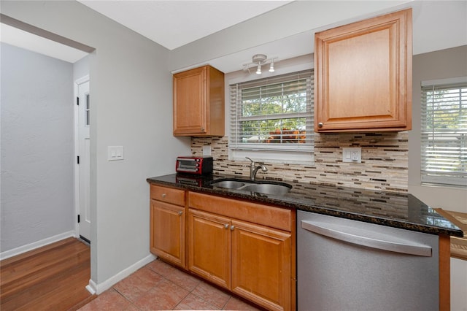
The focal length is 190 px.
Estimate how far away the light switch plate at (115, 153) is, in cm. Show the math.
Opposite edges: (107, 153), (123, 153)
True size ≈ 14.9 cm
Size in pixels = 123 − 107 = 16 px
Distance from the camera = focal length × true size / size in pixels = 190 × 14.9 / 16 = 176.9 cm
